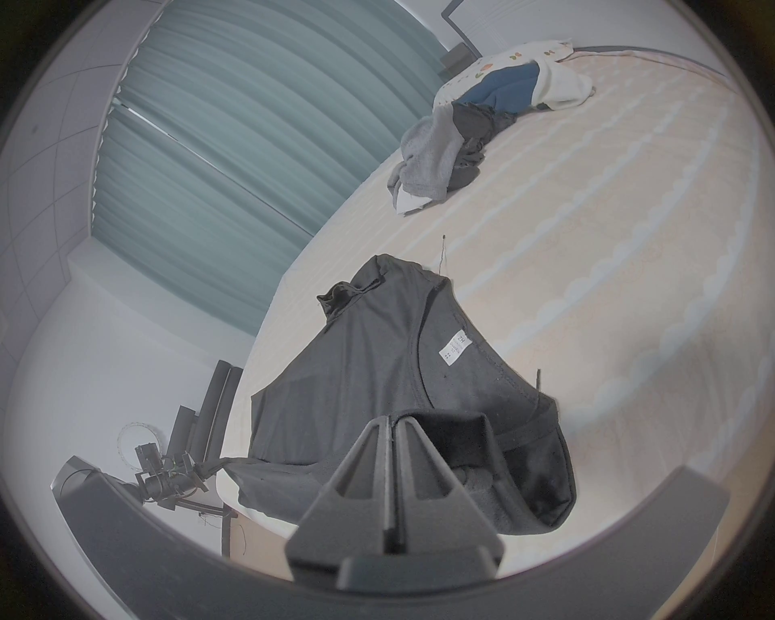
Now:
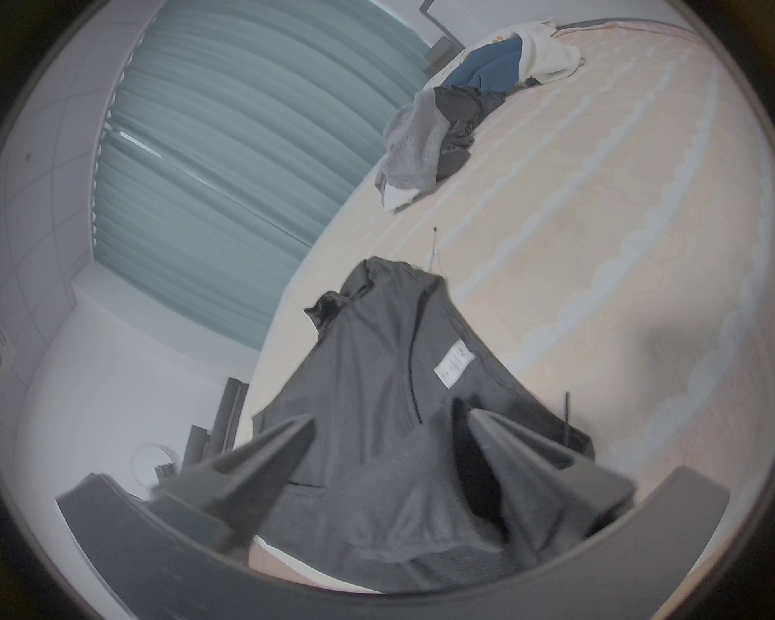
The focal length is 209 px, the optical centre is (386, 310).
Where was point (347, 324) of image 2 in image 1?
[358, 312]
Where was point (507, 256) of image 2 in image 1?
[503, 267]
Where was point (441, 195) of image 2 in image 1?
[450, 206]
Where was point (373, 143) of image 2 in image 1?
[380, 138]
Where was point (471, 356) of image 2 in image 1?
[469, 342]
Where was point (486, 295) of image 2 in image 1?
[484, 296]
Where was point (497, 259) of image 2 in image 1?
[495, 269]
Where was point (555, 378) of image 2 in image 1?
[531, 360]
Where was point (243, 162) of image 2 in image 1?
[253, 147]
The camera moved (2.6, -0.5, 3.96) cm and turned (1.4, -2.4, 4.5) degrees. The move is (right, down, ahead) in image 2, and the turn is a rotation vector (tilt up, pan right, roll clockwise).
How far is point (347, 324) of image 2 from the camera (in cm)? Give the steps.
Same point in image 1: (358, 312)
Lens distortion: small
Without the rotation = (358, 312) rotated by (-1.4, 2.4, -4.5) degrees = (367, 319)
Disparity in x = 367 − 347 = 20 px
Pixels from centre = 367 − 386 = -19 px
Depth = (focal length × move right − pixels from centre × move ahead) ÷ disparity = (209 × 2.6 − (-19) × 3.96) ÷ 20 = (543.4 − (-75.24)) ÷ 20 = 618.64 ÷ 20 = 30.9 cm
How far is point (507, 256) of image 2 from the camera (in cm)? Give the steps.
Same point in image 1: (503, 267)
Lens distortion: too large to triangulate
Depth ≈ 15.3 cm
